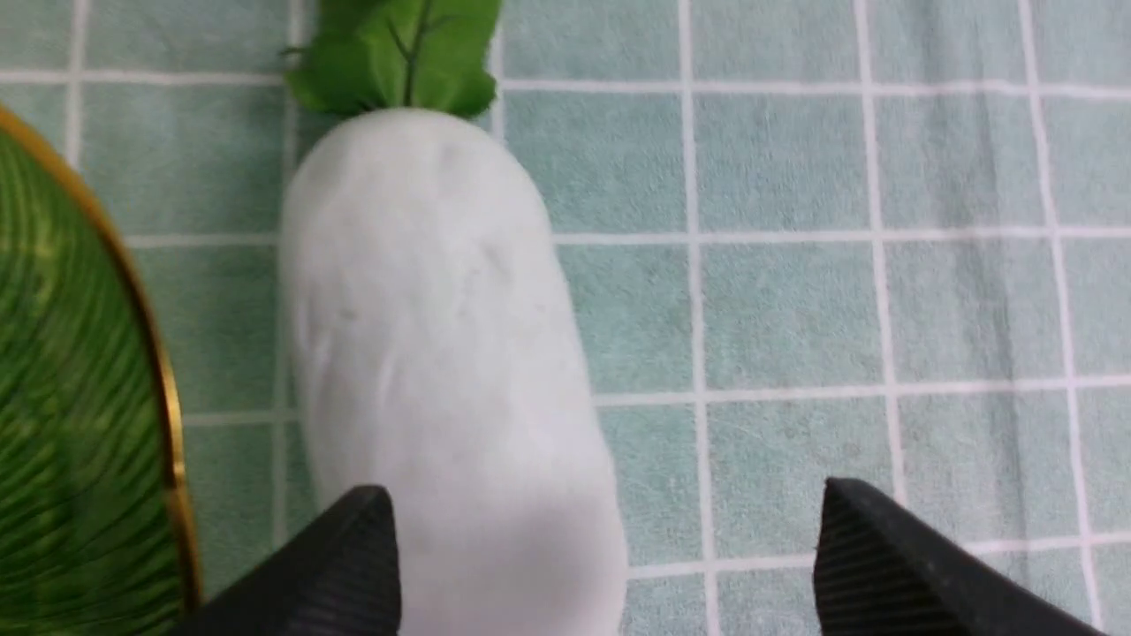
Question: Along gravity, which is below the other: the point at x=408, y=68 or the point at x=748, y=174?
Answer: point at x=748, y=174

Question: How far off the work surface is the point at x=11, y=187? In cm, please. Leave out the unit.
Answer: 2.6

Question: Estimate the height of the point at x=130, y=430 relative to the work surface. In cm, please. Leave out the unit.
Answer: 1.5

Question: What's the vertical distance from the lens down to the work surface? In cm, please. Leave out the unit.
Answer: 18.3

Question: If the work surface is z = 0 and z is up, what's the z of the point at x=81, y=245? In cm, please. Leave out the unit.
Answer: 2.5

